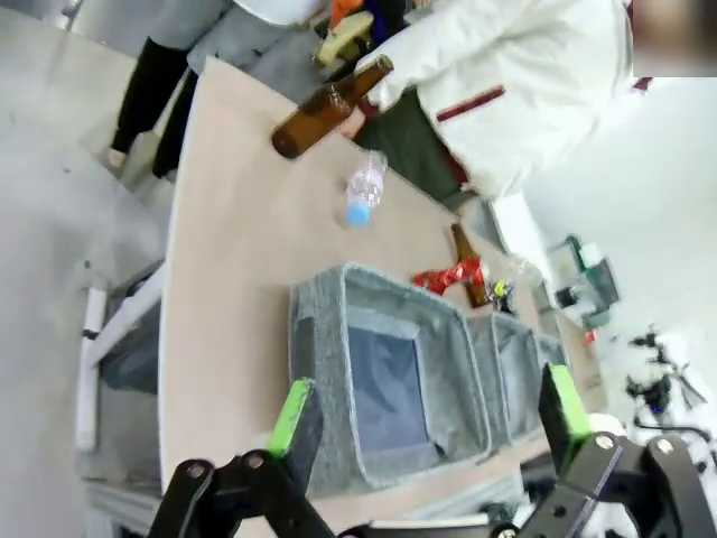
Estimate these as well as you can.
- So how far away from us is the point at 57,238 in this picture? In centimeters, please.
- That's 98.4 centimeters.
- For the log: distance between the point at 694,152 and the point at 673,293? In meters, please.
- It comes to 1.266 meters.
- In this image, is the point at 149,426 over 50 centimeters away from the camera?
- Yes
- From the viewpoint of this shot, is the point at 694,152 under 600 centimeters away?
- Yes
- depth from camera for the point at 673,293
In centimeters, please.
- The camera is 287.8 centimeters from the point at 673,293.
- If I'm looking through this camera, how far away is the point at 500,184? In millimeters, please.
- The depth is 868 millimeters.
